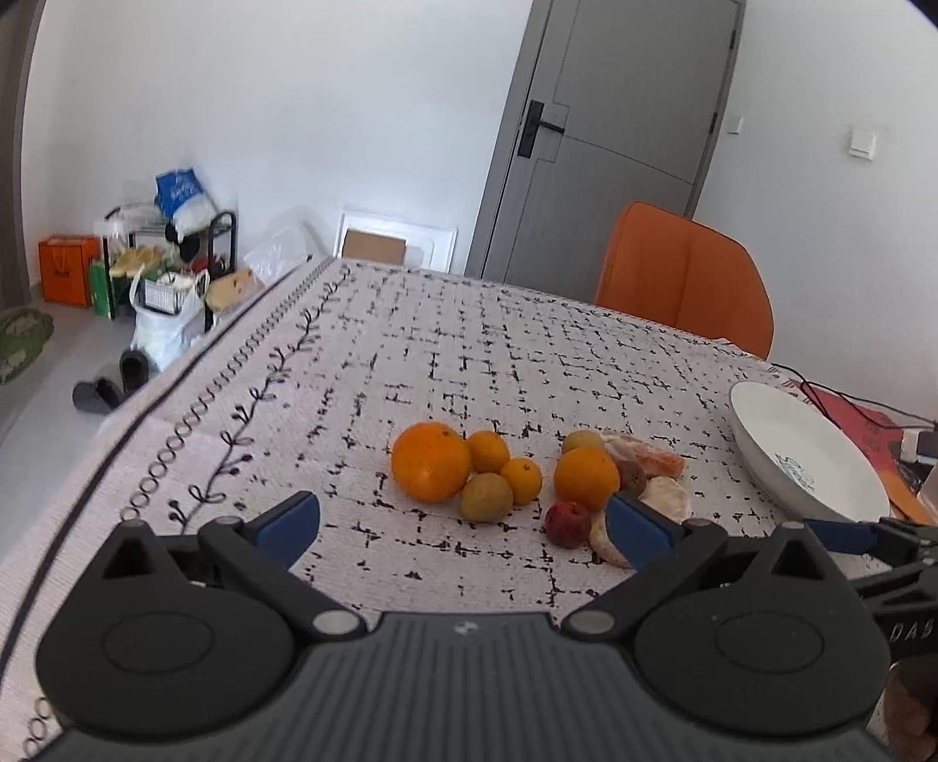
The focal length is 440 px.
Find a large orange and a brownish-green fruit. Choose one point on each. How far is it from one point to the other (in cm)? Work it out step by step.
Large orange: pixel (431, 461), depth ≈ 20.7 cm
Brownish-green fruit: pixel (486, 498), depth ≈ 20.6 cm
Difference across the image ≈ 3.2 cm
Depth difference = 20.7 - 20.6 = 0.1 cm
Straight-line distance = √(difference across the image² + depth difference²) = √(3.2² + 0.1²) = 3.2 cm
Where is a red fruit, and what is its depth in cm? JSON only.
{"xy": [568, 522], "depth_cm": 20.6}
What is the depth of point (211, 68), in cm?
118.2
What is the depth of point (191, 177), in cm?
137.0
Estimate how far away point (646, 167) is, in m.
1.477
